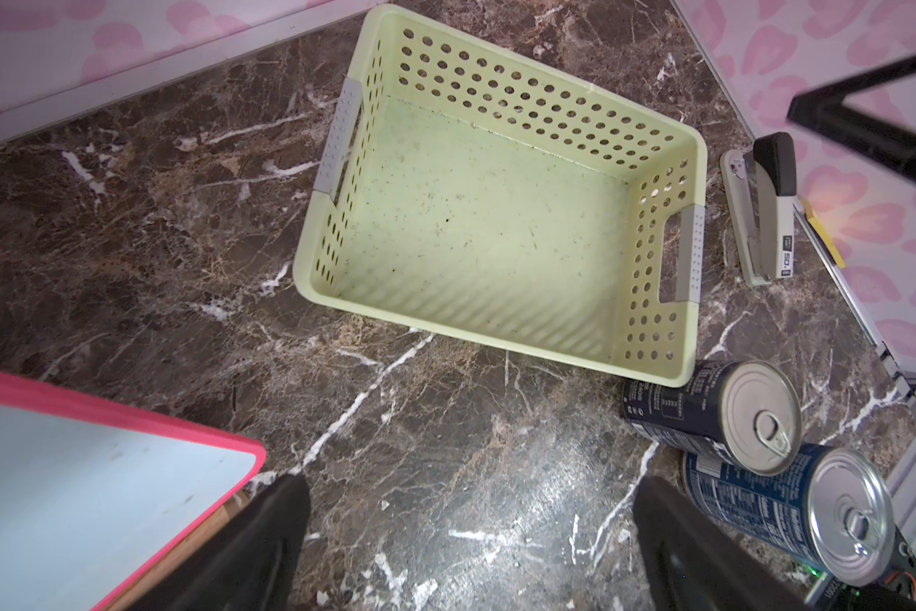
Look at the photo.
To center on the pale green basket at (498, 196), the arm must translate right.
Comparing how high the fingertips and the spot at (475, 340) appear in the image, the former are lower.
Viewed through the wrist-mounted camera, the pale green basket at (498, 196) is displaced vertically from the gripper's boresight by 0.006 metres up.
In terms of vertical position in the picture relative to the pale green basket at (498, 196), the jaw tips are further down.
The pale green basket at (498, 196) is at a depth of 0.350 metres.
